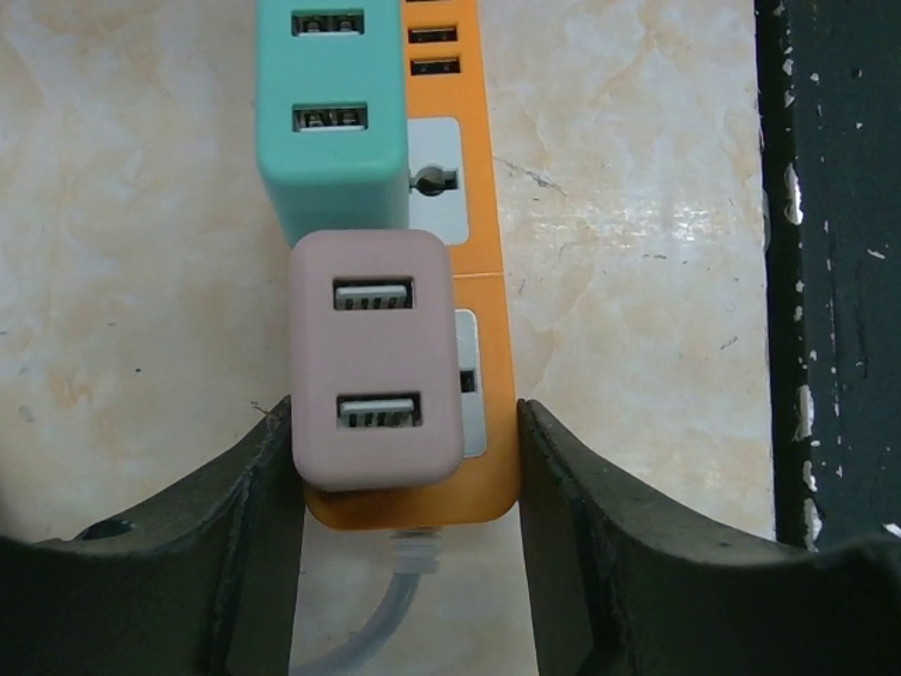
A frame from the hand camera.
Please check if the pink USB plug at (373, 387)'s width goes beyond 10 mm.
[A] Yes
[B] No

A

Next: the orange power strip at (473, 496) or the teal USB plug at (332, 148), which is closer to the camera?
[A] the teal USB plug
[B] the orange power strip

A

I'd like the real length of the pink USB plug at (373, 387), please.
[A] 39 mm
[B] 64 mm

A

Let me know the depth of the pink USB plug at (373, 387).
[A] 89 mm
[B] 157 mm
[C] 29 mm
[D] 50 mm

A

